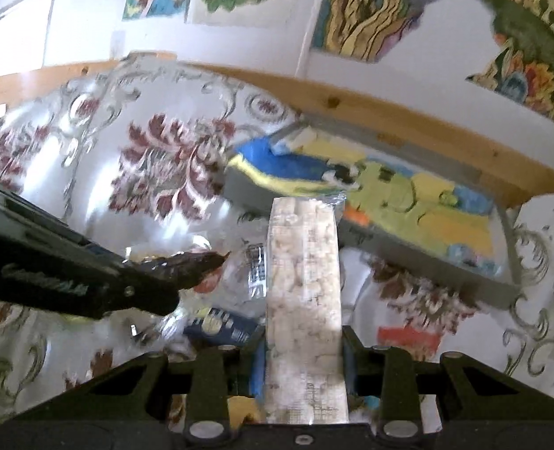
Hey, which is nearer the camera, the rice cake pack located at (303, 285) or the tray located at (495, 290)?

Of the rice cake pack located at (303, 285) and the tray located at (495, 290), nearest the camera position is the rice cake pack.

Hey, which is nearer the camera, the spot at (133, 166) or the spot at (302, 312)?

Of the spot at (133, 166) and the spot at (302, 312), nearest the camera position is the spot at (302, 312).

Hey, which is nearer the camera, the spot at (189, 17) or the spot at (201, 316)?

Of the spot at (189, 17) and the spot at (201, 316), nearest the camera position is the spot at (201, 316).

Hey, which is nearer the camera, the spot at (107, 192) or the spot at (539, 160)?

Of the spot at (107, 192) and the spot at (539, 160), nearest the camera position is the spot at (107, 192).

